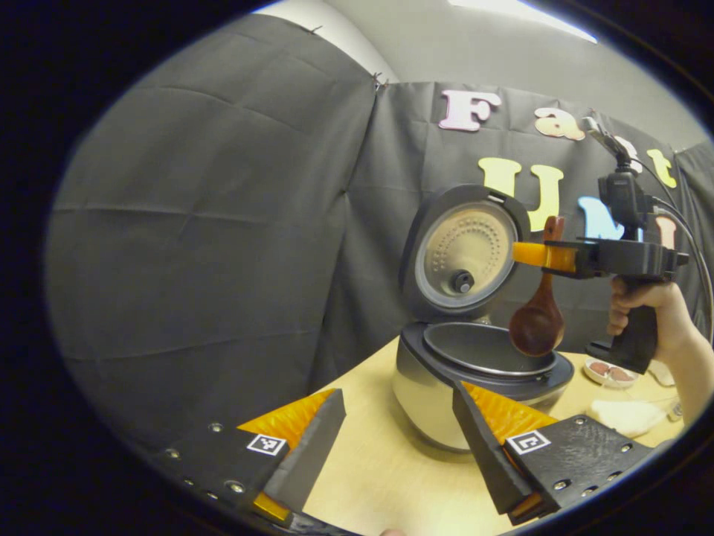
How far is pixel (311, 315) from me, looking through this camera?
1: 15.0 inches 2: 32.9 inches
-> 2
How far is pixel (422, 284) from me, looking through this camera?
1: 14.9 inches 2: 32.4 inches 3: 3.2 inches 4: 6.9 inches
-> 1
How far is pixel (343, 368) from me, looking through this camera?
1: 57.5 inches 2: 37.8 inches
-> 2
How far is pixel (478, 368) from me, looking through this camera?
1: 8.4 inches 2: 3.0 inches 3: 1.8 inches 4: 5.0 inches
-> 1
